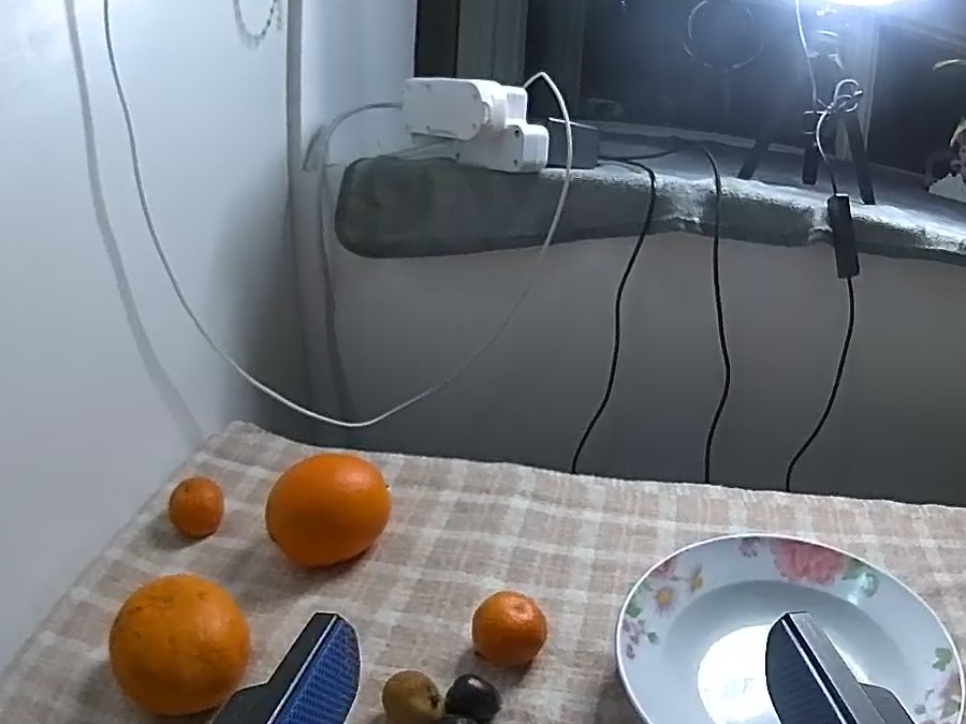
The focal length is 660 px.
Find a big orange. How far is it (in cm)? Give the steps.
Pixel: (327, 511)
Endpoints: (297, 463), (358, 554)
Span in the image = sqrt((358 - 297)^2 + (554 - 463)^2) = 110 px
True span: about 6.3 cm
Distance from the camera = focal length * true span / span in the image = 660 * 6.3 / 110 = 37.8 cm
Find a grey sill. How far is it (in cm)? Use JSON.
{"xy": [393, 206], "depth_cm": 54.1}
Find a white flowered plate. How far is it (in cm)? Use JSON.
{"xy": [691, 626], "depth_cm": 32.9}
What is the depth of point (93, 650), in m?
0.28
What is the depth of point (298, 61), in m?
0.49
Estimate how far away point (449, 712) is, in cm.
28.1
